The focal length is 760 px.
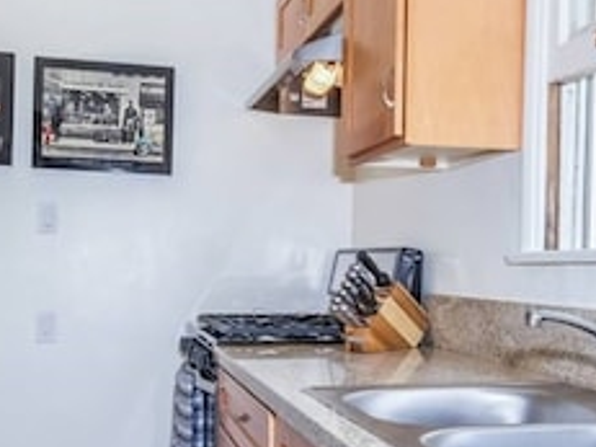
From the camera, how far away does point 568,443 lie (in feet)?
3.84

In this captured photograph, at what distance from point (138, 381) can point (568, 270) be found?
1.74 metres

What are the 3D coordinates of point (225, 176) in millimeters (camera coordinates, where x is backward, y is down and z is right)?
(-2965, -171, -280)

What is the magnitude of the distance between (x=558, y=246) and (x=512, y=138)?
0.94 feet

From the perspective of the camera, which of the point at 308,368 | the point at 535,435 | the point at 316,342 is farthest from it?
the point at 316,342

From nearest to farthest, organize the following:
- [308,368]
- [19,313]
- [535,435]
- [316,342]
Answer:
[535,435], [308,368], [316,342], [19,313]

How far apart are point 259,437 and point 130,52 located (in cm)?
180

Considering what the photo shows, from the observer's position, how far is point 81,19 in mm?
2871

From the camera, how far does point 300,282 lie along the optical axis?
302 cm

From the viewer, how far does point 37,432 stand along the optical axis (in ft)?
9.03

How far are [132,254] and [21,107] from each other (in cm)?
66

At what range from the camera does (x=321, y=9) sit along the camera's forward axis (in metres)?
2.45

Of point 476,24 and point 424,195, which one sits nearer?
point 476,24

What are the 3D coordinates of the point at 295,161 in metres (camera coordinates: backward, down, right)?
(-3.04, -0.24, -0.01)

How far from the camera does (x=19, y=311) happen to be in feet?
9.04

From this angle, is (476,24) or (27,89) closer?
(476,24)

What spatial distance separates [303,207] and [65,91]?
0.98 meters

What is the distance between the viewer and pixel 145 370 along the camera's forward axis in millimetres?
2842

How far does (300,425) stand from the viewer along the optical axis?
3.99ft

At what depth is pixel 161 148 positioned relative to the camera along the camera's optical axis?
2880 mm

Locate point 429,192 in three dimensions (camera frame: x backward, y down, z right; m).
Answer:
(-2.38, -0.09, 0.41)

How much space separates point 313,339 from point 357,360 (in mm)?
394
